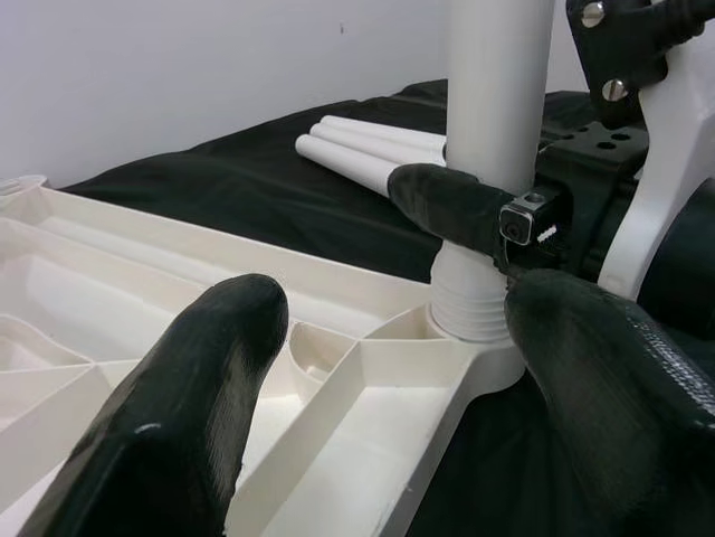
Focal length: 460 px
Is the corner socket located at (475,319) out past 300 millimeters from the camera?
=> No
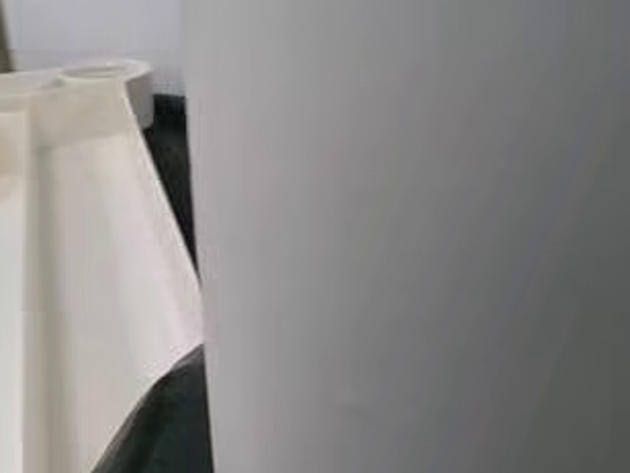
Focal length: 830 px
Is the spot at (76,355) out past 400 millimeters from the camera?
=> No
